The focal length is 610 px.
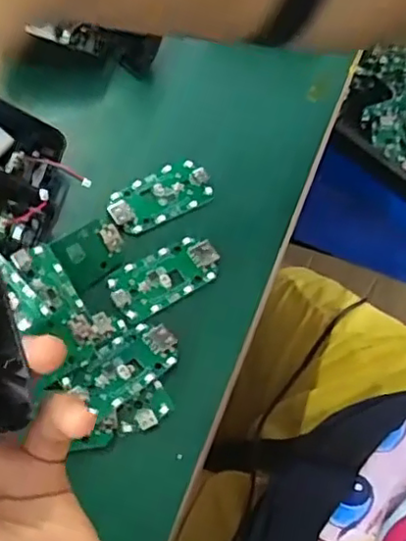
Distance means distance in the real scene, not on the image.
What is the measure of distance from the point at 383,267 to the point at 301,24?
574mm

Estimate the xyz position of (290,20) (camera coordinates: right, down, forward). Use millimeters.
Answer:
(36, -109, 287)

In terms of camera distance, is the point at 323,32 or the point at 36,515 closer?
the point at 36,515

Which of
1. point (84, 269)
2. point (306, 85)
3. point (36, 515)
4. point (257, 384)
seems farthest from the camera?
point (257, 384)

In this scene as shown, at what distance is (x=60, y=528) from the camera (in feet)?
0.662

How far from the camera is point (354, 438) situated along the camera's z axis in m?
0.412

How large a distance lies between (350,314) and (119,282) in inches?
10.76

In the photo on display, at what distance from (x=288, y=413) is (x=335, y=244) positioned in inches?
14.41

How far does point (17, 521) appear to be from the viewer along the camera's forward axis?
0.655 feet

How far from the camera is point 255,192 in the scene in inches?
16.53

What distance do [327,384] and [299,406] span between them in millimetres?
27

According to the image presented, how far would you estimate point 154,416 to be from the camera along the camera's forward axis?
0.309 m

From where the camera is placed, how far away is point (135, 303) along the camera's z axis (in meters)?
0.336

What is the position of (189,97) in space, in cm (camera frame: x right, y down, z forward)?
(-1.1, -11.2, 41.4)

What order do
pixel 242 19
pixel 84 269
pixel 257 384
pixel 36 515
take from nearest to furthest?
pixel 36 515
pixel 242 19
pixel 84 269
pixel 257 384

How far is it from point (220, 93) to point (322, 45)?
11.6 centimetres

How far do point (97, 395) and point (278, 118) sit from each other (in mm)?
230

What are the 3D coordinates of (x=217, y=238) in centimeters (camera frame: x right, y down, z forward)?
(0.6, -1.8, 38.2)

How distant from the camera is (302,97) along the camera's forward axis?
428mm

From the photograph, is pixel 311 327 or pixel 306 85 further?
pixel 311 327

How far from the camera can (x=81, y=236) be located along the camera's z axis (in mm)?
333

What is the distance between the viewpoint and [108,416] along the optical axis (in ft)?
0.975

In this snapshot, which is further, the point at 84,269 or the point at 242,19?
the point at 84,269
